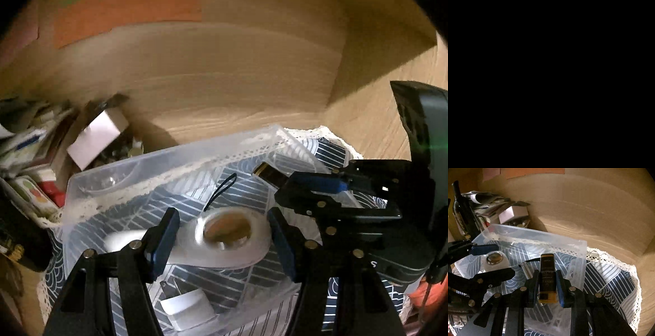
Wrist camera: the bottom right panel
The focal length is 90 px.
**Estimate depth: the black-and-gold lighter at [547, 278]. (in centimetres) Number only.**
11.1

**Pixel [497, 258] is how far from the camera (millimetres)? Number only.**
105

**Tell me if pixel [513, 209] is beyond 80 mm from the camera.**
yes

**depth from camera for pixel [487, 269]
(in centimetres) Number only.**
8.9

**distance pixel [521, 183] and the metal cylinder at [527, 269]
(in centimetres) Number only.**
25.6

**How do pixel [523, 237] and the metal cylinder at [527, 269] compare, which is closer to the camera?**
metal cylinder at [527, 269]

